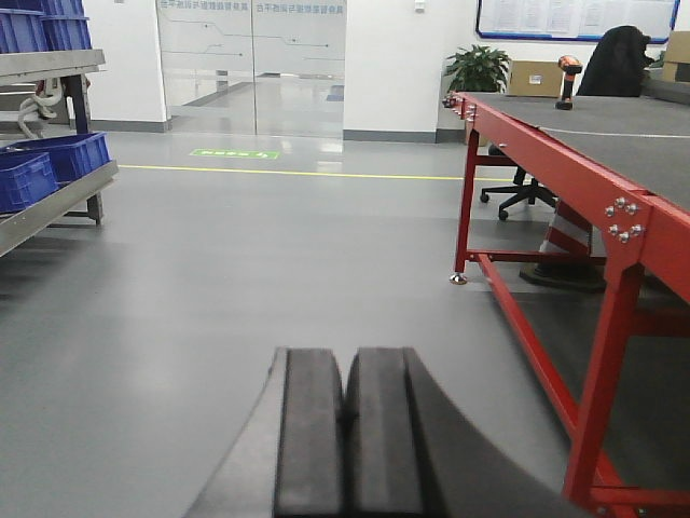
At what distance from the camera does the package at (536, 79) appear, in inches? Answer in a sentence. The camera sees the package at (536, 79) at a depth of 92.7 in.
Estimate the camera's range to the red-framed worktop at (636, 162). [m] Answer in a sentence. The range from the camera to the red-framed worktop at (636, 162) is 1.098 m.
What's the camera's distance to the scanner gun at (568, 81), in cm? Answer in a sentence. Measured from the camera, the scanner gun at (568, 81) is 199.0 cm away.
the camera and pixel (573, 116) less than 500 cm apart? yep
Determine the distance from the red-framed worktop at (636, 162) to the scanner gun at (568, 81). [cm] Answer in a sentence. The straight-line distance between the red-framed worktop at (636, 162) and the scanner gun at (568, 81) is 101.8 cm.
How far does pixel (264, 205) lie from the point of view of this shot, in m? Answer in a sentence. The range from the camera to pixel (264, 205) is 3.272 m.
